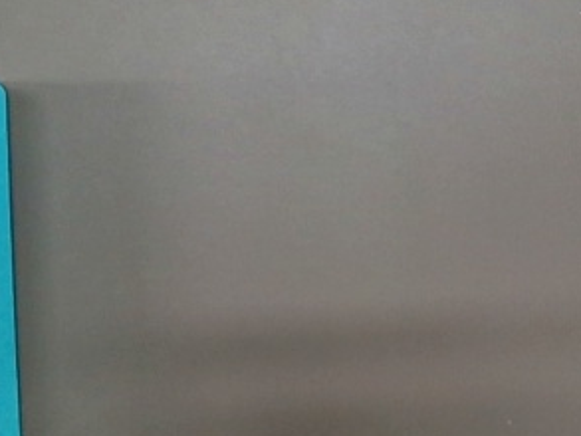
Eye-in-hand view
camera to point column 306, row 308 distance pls 22.9 in
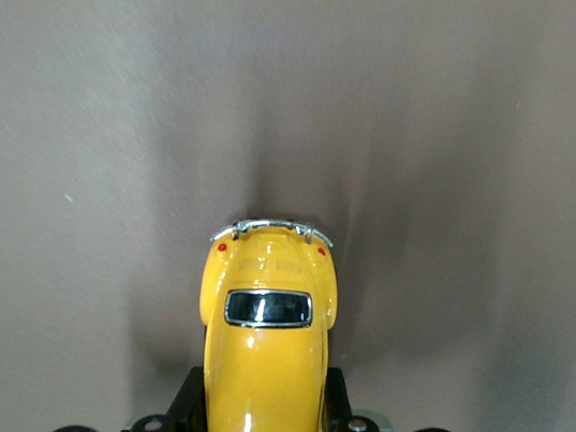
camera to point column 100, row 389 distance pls 6.3 in
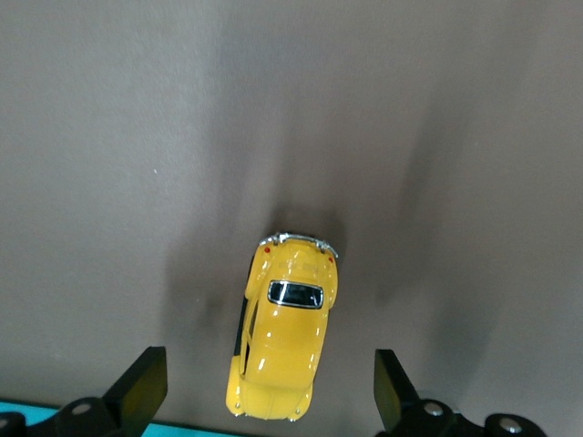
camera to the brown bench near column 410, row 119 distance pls 7.2 in
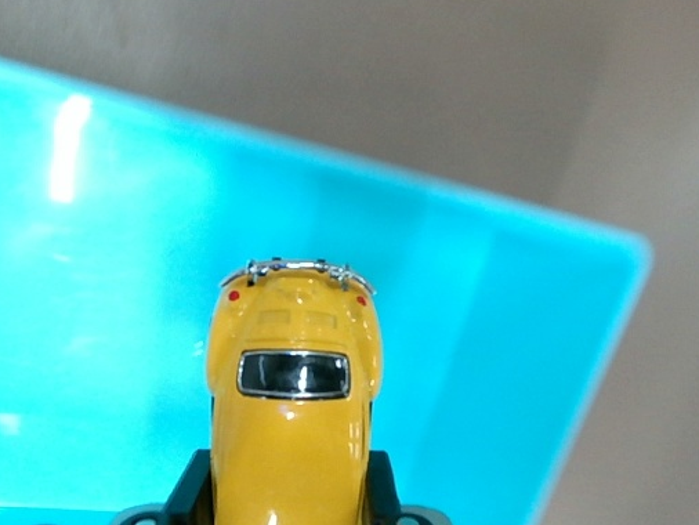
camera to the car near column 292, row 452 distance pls 5.0 in
